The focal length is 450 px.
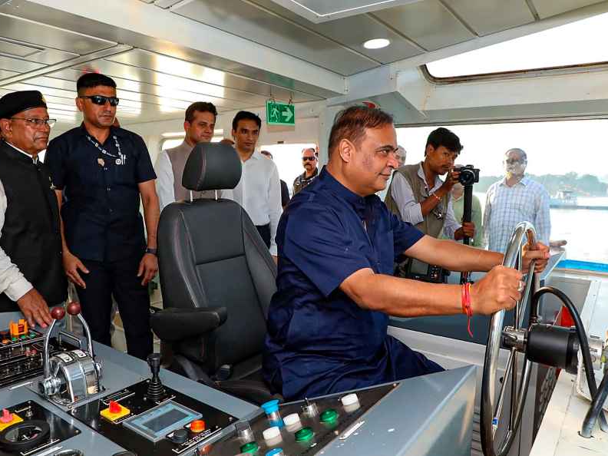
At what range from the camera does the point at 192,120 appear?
3.11 m

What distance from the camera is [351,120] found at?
145 cm

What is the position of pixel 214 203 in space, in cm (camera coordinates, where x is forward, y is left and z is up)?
(190, 38, 11)

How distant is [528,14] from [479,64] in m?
1.22

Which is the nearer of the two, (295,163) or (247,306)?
(247,306)

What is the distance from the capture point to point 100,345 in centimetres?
132

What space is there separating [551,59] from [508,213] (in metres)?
1.56

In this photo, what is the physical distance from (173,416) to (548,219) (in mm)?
3442

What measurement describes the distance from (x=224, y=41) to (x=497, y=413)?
119 inches

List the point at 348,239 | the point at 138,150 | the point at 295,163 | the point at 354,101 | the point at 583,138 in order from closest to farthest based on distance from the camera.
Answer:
the point at 348,239
the point at 138,150
the point at 583,138
the point at 354,101
the point at 295,163

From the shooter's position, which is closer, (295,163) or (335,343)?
(335,343)

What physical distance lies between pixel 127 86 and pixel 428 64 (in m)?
3.06

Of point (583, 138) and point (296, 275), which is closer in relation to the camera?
point (296, 275)

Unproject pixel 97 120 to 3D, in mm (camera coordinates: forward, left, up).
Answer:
(2286, 1059, 548)

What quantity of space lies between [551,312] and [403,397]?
5.27 ft

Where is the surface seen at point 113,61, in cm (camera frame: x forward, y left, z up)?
(348, 149, 130)

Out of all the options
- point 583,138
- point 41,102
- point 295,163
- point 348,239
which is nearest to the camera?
point 348,239

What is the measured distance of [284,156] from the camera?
21.0 ft

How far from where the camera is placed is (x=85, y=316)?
2327 mm

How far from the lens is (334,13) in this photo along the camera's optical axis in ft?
8.72

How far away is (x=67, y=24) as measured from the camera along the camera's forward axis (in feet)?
8.50

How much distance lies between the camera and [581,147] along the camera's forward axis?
400cm

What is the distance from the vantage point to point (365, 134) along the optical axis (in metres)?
1.42
